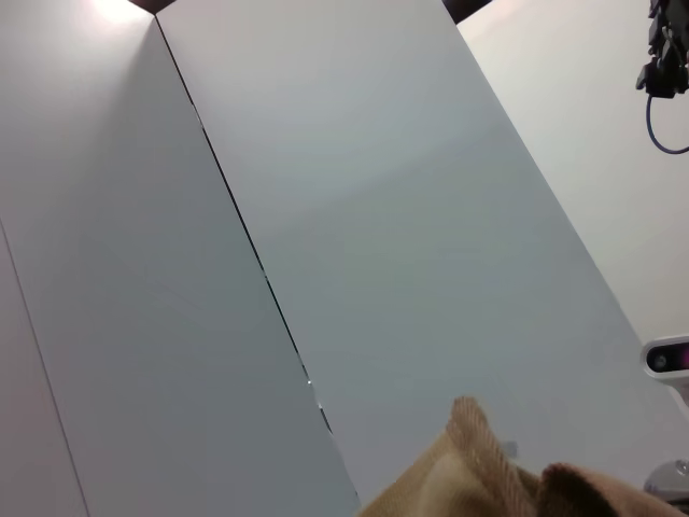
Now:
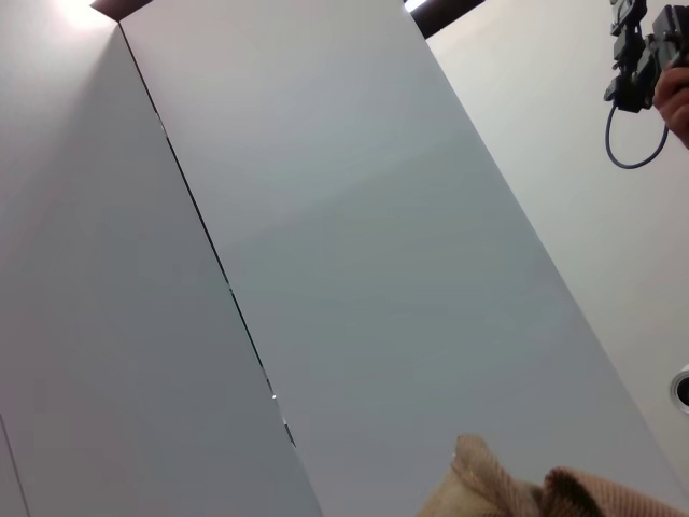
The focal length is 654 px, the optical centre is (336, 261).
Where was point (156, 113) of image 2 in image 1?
[193, 106]
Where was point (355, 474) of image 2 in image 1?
[389, 460]
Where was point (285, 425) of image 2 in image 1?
[321, 410]
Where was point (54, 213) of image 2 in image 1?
[96, 205]
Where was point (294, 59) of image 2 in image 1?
[327, 49]
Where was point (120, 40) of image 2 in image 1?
[156, 33]
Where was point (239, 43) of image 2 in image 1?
[272, 34]
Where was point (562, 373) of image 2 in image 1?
[598, 361]
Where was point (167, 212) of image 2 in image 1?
[203, 203]
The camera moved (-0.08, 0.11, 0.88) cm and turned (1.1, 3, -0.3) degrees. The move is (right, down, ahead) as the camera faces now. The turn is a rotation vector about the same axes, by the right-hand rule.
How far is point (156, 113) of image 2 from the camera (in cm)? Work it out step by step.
Same point in image 1: (193, 106)
Lens distortion: small
With the camera's turn undone = (193, 106) rotated by (-1.1, -3, 0.3) degrees = (158, 116)
Shift in y = 116 - 113 = 3 px, too small to triangulate
Depth by eye ≈ 106.6 cm
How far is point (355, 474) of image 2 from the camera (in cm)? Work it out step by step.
Same point in image 1: (389, 460)
Lens distortion: small
With the camera's turn undone = (389, 460) rotated by (-1.1, -3, 0.3) degrees = (354, 473)
Shift in x = 354 - 355 = -1 px, too small to triangulate
Depth by eye ≈ 93.1 cm
